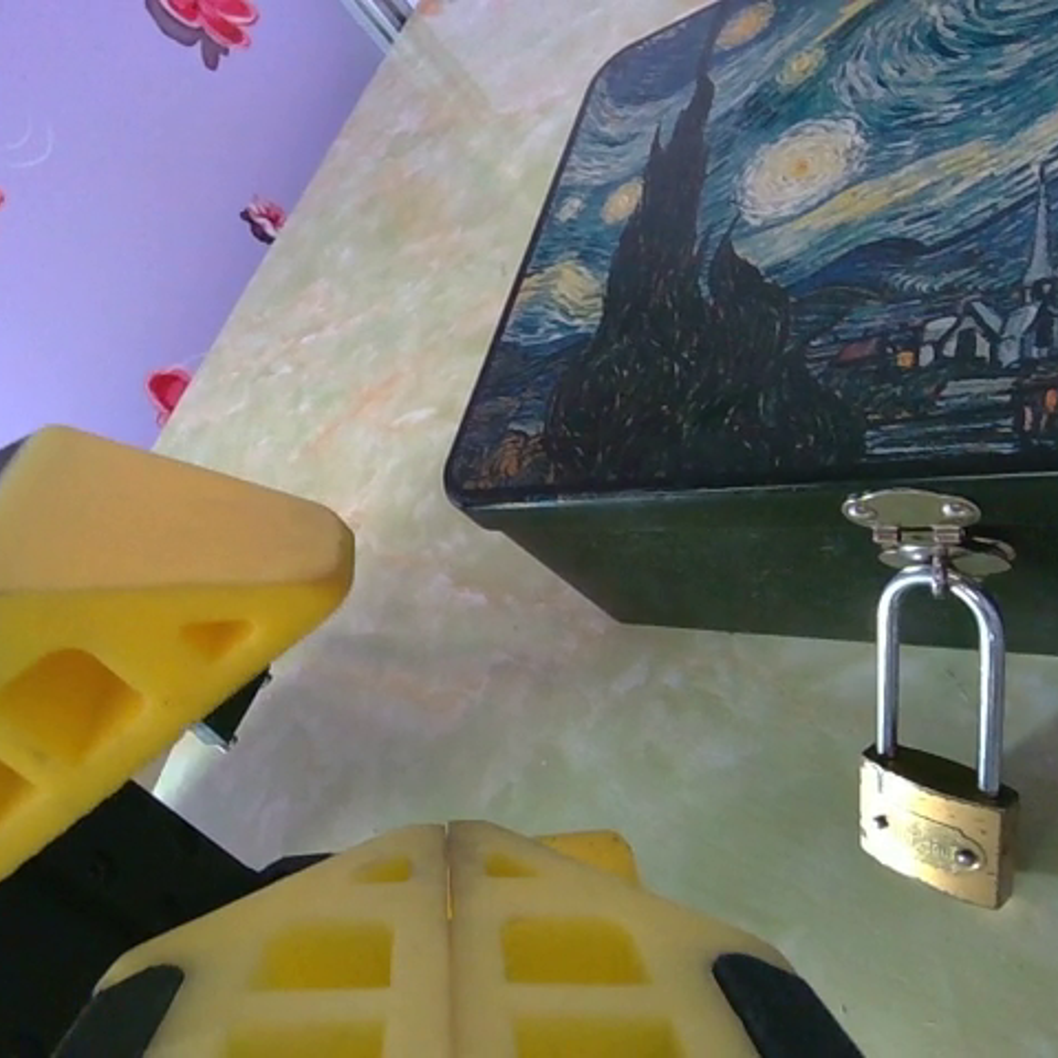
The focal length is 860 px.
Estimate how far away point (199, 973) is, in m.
0.063
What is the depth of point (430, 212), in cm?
52.3
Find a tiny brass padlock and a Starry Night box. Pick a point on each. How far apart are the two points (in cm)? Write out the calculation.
Tiny brass padlock: at (937, 816), depth ≈ 17.9 cm
Starry Night box: at (825, 274), depth ≈ 18.6 cm
Gap in the image plane ≈ 11.8 cm
Depth gap = 18.6 - 17.9 = 0.7 cm
Total distance = √(gap in the image plane² + depth gap²) = √(11.8² + 0.7²) = 11.8 cm
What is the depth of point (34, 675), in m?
0.080
